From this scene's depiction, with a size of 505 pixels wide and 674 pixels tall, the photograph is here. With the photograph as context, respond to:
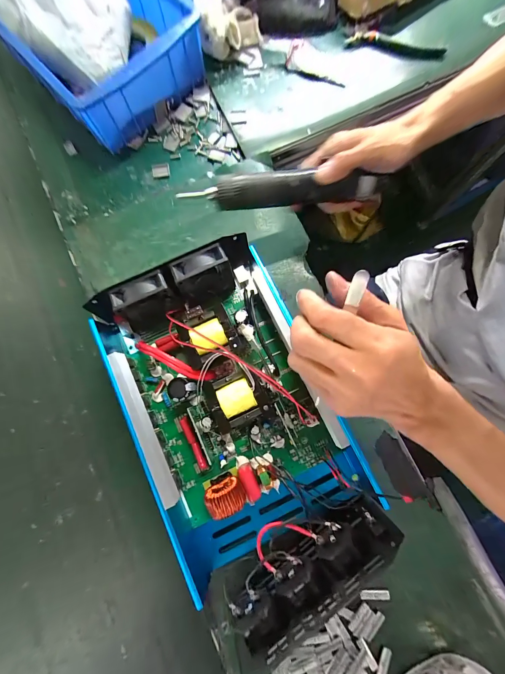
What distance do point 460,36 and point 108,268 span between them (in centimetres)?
58.6

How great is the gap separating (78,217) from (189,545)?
1.440 ft

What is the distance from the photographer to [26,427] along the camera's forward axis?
36.1cm

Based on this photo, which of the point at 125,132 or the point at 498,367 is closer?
the point at 498,367

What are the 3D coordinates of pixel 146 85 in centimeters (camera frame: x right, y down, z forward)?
(-13.7, -32.7, 36.8)

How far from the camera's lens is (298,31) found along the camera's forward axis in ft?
1.397

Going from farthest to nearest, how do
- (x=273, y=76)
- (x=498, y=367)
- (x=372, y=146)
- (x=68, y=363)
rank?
(x=273, y=76) > (x=68, y=363) > (x=498, y=367) > (x=372, y=146)

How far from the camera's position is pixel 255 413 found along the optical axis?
11.37 inches

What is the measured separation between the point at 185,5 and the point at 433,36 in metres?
0.346

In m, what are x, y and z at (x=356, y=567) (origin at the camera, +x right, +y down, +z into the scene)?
(0.098, 0.217, 0.266)

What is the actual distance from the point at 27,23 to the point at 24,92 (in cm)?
10.6

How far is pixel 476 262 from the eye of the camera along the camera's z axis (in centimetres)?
36.7

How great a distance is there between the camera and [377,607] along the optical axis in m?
0.306

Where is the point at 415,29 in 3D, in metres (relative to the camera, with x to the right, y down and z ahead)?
(0.236, -0.444, 0.408)

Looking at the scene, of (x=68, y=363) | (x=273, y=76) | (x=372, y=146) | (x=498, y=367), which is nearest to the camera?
(x=372, y=146)

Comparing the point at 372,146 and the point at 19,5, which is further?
the point at 19,5

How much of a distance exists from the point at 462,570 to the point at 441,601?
0.040 m

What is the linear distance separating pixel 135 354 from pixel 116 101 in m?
0.315

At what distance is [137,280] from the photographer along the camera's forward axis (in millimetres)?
291

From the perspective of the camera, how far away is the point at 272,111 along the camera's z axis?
40.9 cm

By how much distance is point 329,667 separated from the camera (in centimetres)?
29.4

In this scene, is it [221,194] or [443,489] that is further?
[443,489]

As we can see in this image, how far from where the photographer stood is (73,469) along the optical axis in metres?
0.350
